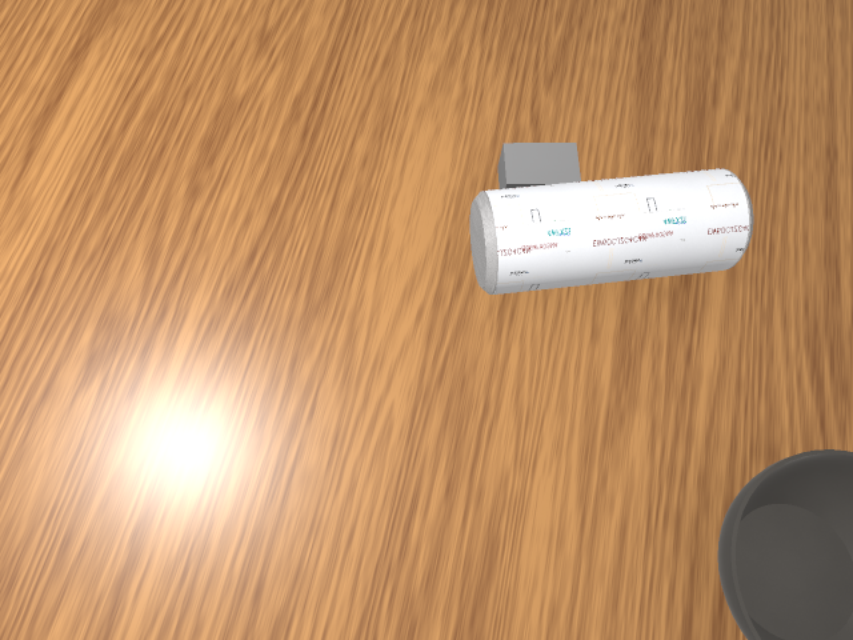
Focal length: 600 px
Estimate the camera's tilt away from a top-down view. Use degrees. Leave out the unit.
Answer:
20
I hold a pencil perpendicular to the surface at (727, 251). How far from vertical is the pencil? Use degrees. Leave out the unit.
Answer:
63
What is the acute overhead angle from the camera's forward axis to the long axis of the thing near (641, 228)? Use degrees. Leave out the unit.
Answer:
78
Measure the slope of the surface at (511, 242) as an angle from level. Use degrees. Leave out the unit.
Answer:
27
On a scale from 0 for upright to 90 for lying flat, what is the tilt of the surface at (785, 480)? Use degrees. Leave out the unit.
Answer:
29
